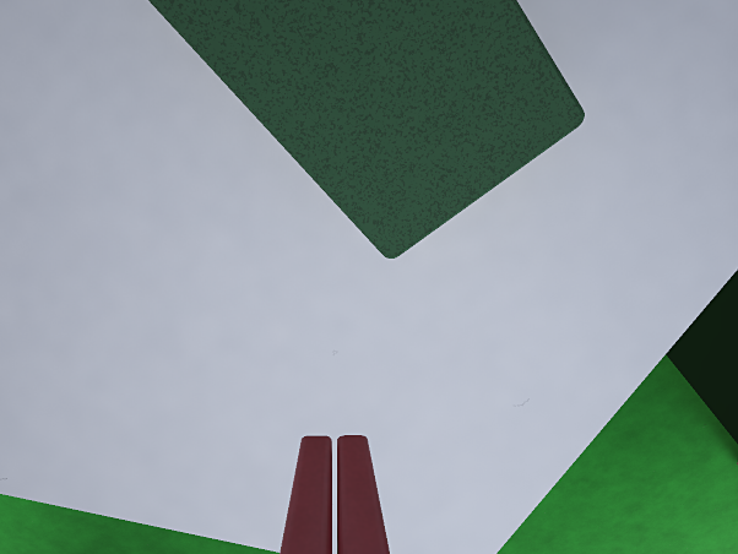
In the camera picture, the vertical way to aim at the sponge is up.
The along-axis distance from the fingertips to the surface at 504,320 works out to four inches.
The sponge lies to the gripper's right.
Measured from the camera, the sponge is five inches away.
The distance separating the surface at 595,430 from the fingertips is seven inches.
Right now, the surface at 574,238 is five inches from the gripper tips.
